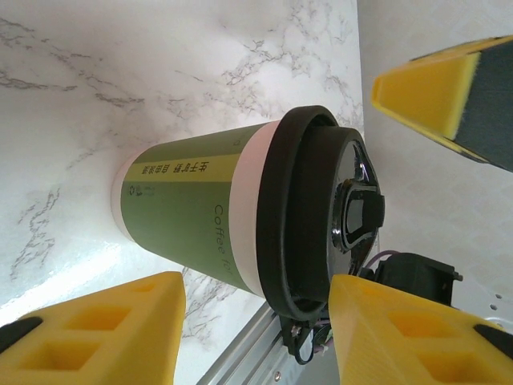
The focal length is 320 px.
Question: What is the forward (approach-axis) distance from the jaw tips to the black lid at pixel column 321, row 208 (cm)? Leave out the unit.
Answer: 1.8

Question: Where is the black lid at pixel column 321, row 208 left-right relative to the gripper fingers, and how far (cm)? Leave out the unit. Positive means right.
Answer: 2.0

